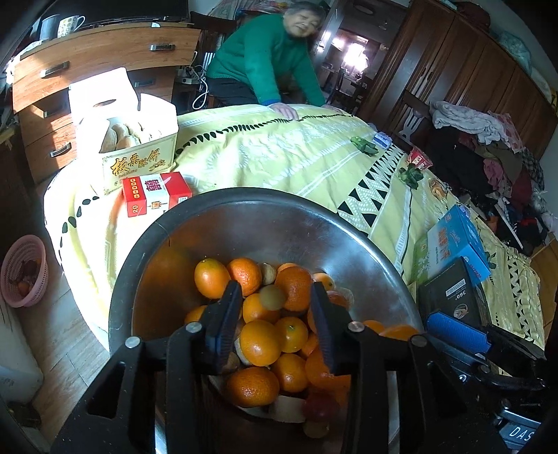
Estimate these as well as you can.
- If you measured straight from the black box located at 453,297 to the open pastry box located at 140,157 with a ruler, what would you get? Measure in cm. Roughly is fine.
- 46 centimeters
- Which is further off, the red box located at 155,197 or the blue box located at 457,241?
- The blue box is the farther one.
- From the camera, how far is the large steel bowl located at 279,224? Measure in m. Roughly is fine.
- About 0.24 meters from the camera.
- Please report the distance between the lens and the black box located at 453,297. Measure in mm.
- 202 millimeters.
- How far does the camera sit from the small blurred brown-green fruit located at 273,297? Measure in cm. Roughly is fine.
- 15 centimeters from the camera.
